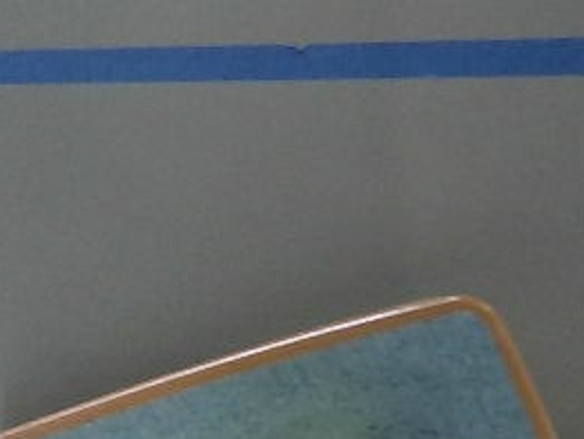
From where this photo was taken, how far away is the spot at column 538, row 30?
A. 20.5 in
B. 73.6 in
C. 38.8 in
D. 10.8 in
D
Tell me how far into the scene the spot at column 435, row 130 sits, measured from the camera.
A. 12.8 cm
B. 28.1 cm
B
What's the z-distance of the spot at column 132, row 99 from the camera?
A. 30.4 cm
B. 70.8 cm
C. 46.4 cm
A
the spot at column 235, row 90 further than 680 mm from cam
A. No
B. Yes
A
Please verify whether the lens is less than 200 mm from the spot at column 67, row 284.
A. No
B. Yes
A
